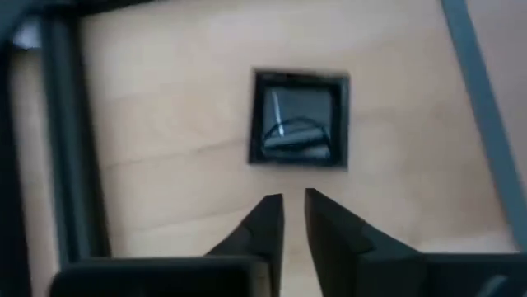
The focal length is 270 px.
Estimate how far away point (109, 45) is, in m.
0.186
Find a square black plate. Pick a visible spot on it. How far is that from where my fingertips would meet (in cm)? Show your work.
Where the fingertips would meet: pixel (290, 198), depth ≈ 11.0 cm
Square black plate: pixel (306, 95), depth ≈ 18.1 cm
Ahead = object depth - fingertip depth = 18.1 - 11.0 = 7.1 cm
Right of the fingertips ≈ 1.8 cm
Down from the fingertips ≈ -5.7 cm
Total distance = √(ahead² + right² + down²) = √(7.1² + 1.8² + (-5.7)²) = 9.3 cm
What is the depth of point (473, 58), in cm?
18.2
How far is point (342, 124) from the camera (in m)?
0.176
